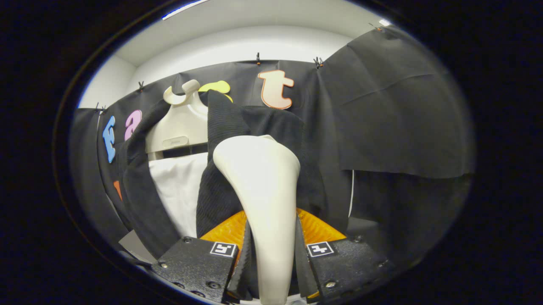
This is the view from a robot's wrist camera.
Is the camera more than 70cm away from point (370, 139)? (Y/N)
Answer: N.
How far is point (309, 82) from where the picture was taken?
Answer: 71.2cm.
Determine whether point (303, 249) or point (314, 232) is closer to the camera.
Answer: Point (303, 249).
Need depth of point (228, 81) from the camera.
Answer: 59.5cm.
From the camera, how far is point (207, 225)?
Answer: 11.3cm.
What distance is point (250, 220) from the camera at?
Answer: 9.8cm.
